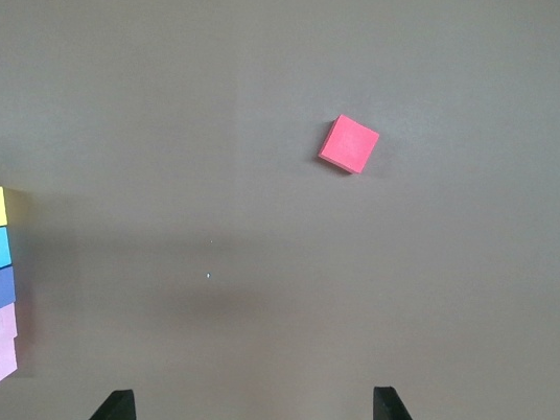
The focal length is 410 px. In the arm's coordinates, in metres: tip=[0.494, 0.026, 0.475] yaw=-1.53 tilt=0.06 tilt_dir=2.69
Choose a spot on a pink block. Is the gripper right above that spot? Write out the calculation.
Pink block: pixel (349, 142)
Going straight down, the gripper lands at: (279, 236)
Offset right in the picture ≈ 0.099 m
Offset up in the picture ≈ 0.136 m
Picture right, in the arm's axes = (cos(yaw), sin(yaw)) = (cos(-1.53), sin(-1.53)) = (0.041, -0.999)
Picture up, in the arm's axes = (-sin(yaw), cos(yaw)) = (0.999, 0.041)
Move = offset right × picture right + offset up × picture up = 0.099 × (0.041, -0.999) + 0.136 × (0.999, 0.041) = (0.140, -0.093) m
New position = tip + move = (0.494, 0.026) + (0.140, -0.093) = (0.634, -0.067) m
Distance to move = √(0.140² + (-0.093)²) = 0.168 m
Lined up (within 0.02 m)? 0.168 ≥ 0.02, so no
